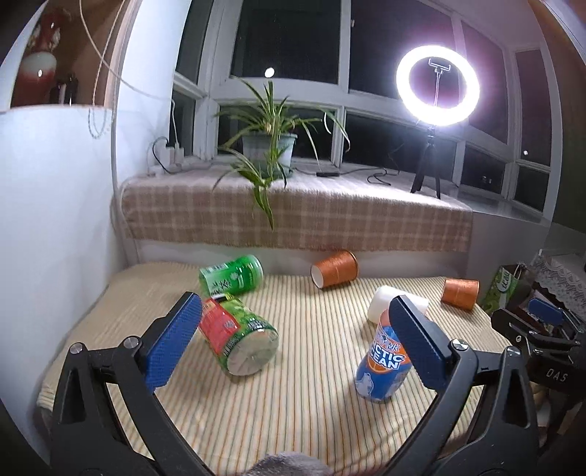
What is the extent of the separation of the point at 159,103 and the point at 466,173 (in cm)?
181.2

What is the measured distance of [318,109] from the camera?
1083mm

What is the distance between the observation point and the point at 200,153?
105.6 centimetres

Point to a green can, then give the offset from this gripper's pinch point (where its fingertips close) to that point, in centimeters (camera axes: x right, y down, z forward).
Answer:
(230, 275), offset (-11.4, 4.4, 26.6)

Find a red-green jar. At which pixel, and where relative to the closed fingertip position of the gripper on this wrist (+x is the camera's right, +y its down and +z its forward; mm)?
(238,340), offset (-61, 86, 94)

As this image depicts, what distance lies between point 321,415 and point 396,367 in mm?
110

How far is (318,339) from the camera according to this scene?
330mm

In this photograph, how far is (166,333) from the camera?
0.070 meters

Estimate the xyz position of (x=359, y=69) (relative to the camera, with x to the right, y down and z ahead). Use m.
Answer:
(0.372, -0.910, 0.983)

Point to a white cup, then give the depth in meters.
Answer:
(381, 304), 0.340 meters

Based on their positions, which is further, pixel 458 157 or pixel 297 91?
pixel 458 157

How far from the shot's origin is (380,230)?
493 mm

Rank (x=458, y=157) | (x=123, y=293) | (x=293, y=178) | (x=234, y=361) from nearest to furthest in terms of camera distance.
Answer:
(x=234, y=361), (x=123, y=293), (x=293, y=178), (x=458, y=157)

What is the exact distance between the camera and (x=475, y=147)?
1.143m

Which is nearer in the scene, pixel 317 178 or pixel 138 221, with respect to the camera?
pixel 138 221

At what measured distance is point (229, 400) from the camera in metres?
0.214

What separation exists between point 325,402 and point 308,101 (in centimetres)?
121.8

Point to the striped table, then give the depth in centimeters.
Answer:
(311, 402), 22.3 centimeters

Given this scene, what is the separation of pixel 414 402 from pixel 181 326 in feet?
1.024

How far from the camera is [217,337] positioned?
24.0 centimetres

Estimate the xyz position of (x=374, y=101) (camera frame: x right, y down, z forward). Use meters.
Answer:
(0.447, -0.720, 1.043)
